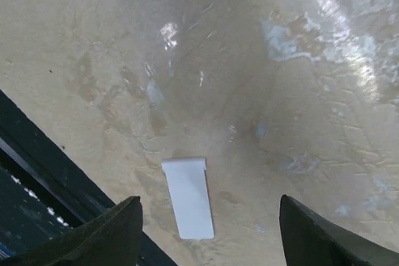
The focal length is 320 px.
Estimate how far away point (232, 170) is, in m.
0.192
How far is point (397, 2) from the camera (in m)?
0.140
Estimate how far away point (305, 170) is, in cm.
18.7
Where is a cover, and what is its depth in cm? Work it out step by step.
Pixel: (189, 196)
Edges: (171, 200), (209, 196)
Span in pixels = √((209 - 171)² + (200 - 196)²) = 38 px
Real span ≈ 2.5 cm
Distance = focal length · real span / span in pixels = 320 · 2.5 / 38 = 21.1 cm
